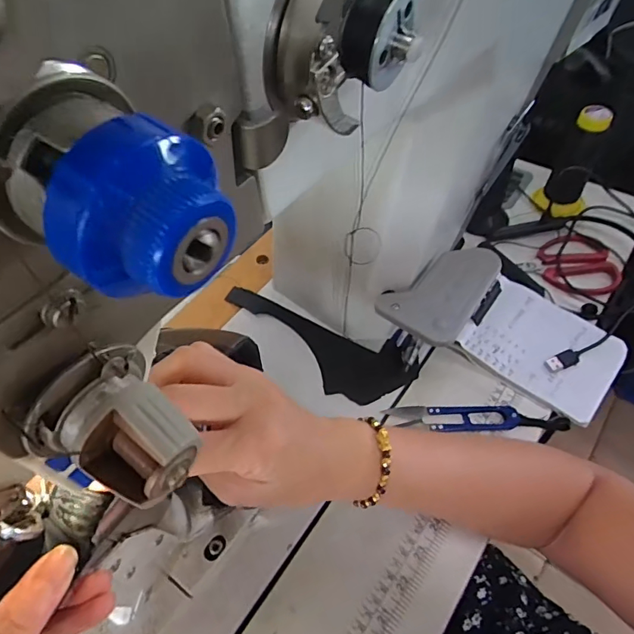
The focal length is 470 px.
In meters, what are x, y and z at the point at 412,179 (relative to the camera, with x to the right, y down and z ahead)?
(0.058, -0.083, 0.285)

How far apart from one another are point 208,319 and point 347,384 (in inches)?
6.24

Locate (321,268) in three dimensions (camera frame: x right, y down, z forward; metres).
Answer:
(0.004, -0.043, 0.415)

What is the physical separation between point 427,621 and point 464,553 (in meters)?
0.056

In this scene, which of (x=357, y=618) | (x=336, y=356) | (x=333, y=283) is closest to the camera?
(x=357, y=618)

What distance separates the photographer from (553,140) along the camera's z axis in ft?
1.929

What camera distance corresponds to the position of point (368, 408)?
432mm

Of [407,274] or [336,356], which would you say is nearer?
[407,274]

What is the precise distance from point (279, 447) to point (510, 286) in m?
0.367

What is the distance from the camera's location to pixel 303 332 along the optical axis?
46.9cm

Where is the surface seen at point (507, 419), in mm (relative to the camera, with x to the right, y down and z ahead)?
(171, 92, 420)

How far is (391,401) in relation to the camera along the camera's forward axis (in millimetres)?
441

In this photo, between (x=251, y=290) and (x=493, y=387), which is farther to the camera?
(x=251, y=290)

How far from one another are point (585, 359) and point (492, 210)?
202mm

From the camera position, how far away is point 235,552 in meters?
0.362

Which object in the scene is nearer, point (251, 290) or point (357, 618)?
point (357, 618)

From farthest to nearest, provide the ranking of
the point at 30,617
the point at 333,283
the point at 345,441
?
1. the point at 333,283
2. the point at 345,441
3. the point at 30,617

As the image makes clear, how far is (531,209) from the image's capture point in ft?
1.868

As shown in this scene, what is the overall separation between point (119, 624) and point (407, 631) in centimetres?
20.3

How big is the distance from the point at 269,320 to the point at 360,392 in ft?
0.388

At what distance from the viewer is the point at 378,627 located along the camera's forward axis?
0.337 metres

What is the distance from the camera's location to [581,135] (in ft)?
1.610

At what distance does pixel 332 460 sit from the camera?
0.254m
